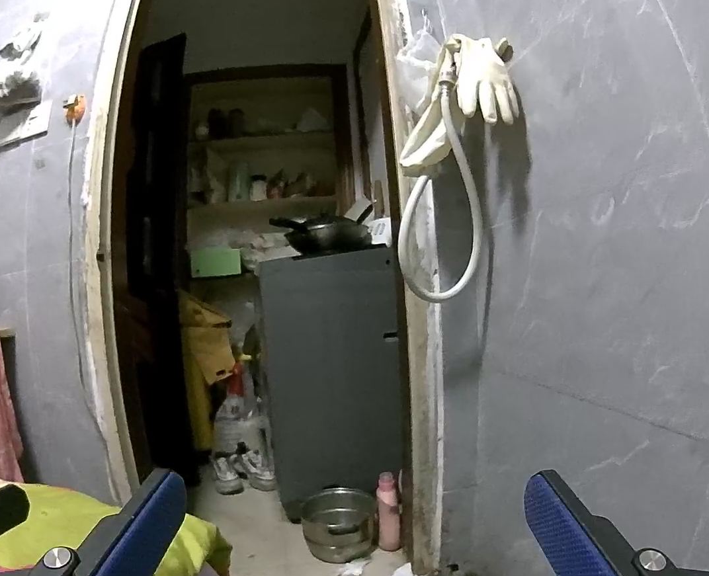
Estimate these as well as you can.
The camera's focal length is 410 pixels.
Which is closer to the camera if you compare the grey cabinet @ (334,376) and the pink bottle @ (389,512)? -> the pink bottle
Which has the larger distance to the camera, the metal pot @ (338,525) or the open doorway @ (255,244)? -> the open doorway
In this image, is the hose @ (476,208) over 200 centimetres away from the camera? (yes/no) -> no
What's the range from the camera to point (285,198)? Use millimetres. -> 2079 millimetres
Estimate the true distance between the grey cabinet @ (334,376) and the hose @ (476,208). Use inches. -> 26.4 inches
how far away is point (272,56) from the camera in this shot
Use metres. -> 1.985 metres
